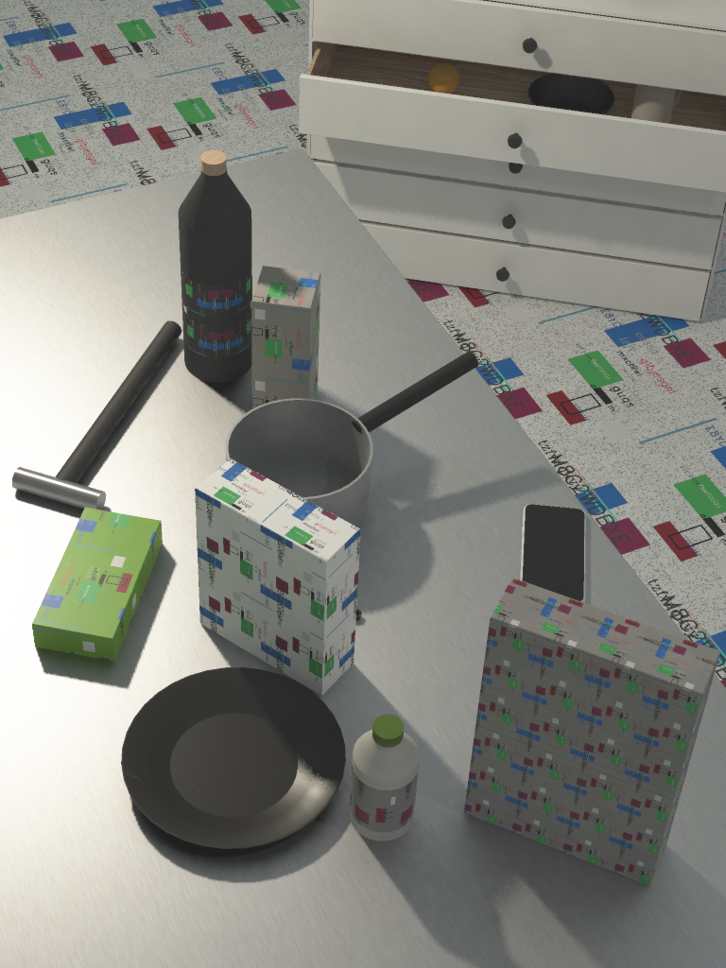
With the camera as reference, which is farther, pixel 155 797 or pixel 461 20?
pixel 461 20

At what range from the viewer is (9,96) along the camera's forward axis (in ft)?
13.637

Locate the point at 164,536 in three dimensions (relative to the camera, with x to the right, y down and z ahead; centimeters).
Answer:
(-23.2, 6.1, 204.4)

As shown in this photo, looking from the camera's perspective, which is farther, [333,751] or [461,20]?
[461,20]

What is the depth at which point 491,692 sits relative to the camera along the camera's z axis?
1640mm

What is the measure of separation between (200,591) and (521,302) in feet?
6.237

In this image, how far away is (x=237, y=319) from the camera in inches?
85.92

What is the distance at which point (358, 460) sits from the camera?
6.860 ft

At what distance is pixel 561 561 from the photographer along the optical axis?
79.89 inches

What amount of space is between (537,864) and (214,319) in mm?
804

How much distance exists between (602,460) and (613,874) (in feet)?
5.474

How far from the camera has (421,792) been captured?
179.9 cm

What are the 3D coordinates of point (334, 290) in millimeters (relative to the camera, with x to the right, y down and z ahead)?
(-39, -263, 2386)

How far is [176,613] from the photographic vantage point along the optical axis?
1961 millimetres

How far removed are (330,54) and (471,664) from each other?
1925 millimetres

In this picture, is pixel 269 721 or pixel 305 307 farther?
pixel 305 307

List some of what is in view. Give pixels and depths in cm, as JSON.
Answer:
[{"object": "box", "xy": [97, 584], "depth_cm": 193.5}, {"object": "bottle", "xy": [216, 274], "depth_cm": 212.1}]

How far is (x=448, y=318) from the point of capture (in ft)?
11.897
